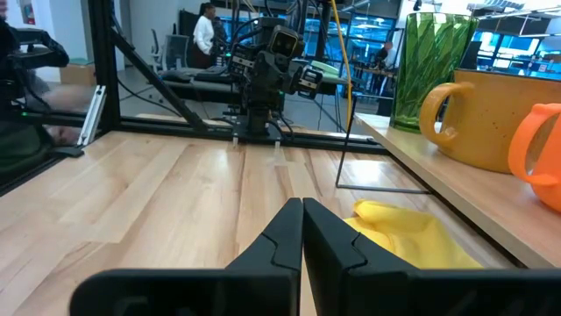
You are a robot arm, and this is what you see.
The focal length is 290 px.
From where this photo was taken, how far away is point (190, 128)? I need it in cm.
Approximately 71.2 centimetres
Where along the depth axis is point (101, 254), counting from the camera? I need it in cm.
Approximately 32.0 centimetres
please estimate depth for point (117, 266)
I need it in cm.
Approximately 30.8 centimetres
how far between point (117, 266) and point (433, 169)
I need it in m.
Approximately 0.351 metres
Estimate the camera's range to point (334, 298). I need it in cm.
Approximately 6.9 centimetres
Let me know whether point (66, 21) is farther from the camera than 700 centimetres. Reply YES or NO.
NO
